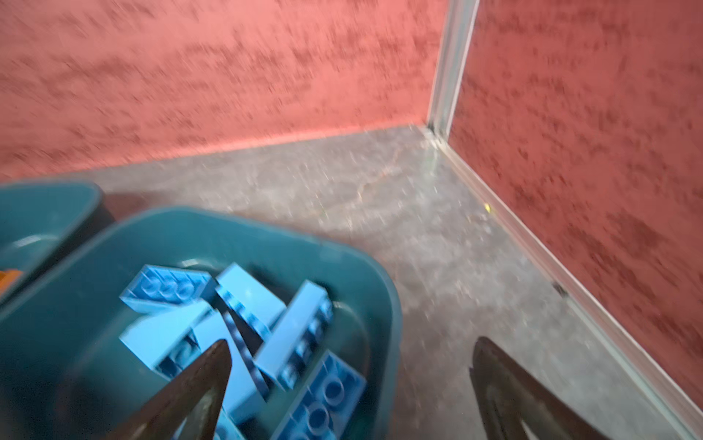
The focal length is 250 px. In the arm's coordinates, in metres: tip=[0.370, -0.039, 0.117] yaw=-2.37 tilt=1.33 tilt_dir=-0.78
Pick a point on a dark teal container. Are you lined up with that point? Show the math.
Dark teal container: at (77, 382)
Where the gripper would land if lowered straight down: (354, 415)
Error right in the image: about -0.203 m
Error up in the image: about 0.025 m
Image right, in the arm's axes = (cos(yaw), sin(yaw)) = (cos(-2.37), sin(-2.37)) = (-0.717, -0.697)
Image up, in the arm's axes = (-sin(yaw), cos(yaw)) = (0.697, -0.717)
Move = error right * image right + error up * image up = -0.203 * (-0.717, -0.697) + 0.025 * (0.697, -0.717) = (0.163, 0.124) m
Goal = tip + move = (0.370, -0.039) + (0.163, 0.124) = (0.533, 0.085) m
Distance to move = sqrt(0.163^2 + 0.124^2) = 0.205 m
Lined up (within 0.02 m)? 0.205 >= 0.02, so no
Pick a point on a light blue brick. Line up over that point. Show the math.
Light blue brick: at (284, 353)
Where the gripper would land if lowered straight down: (354, 415)
Error right in the image: about -0.046 m
Error up in the image: about 0.030 m
Image right, in the arm's axes = (cos(yaw), sin(yaw)) = (cos(-2.37), sin(-2.37)) = (-0.717, -0.697)
Image up, in the arm's axes = (-sin(yaw), cos(yaw)) = (0.697, -0.717)
Move = error right * image right + error up * image up = -0.046 * (-0.717, -0.697) + 0.030 * (0.697, -0.717) = (0.054, 0.011) m
Goal = tip + move = (0.370, -0.039) + (0.054, 0.011) = (0.424, -0.028) m
Distance to move = sqrt(0.054^2 + 0.011^2) = 0.055 m
Lined up before moving (within 0.02 m)? 0.055 >= 0.02, so no
